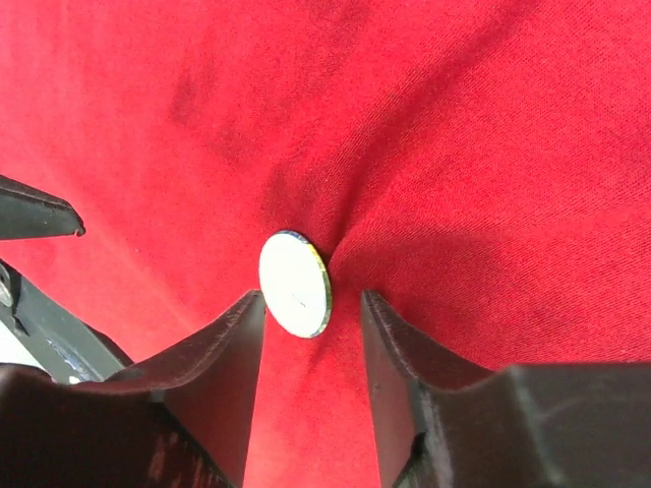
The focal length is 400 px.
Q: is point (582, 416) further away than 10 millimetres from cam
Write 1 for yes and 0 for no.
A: 1
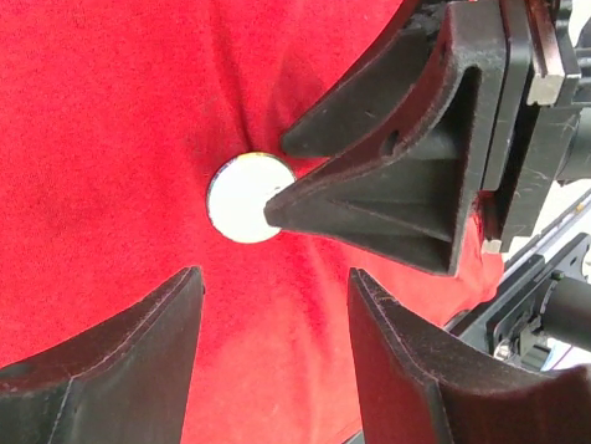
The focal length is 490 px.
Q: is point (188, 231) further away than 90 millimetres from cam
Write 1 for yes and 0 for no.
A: 1
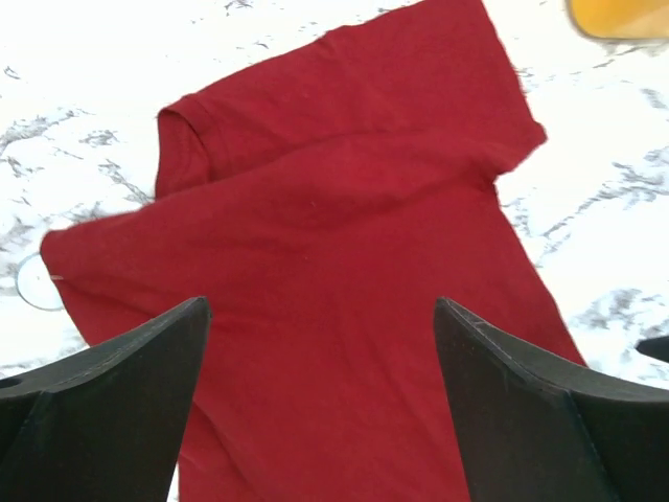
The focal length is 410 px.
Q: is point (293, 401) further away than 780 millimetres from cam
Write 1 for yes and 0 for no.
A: 0
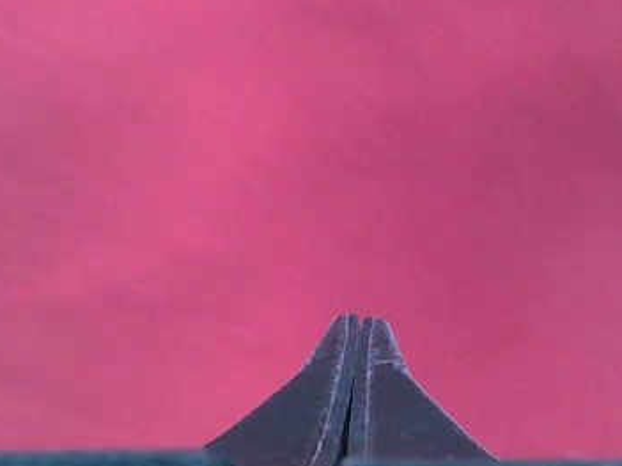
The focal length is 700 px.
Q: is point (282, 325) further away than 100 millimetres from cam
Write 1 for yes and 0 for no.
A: 1
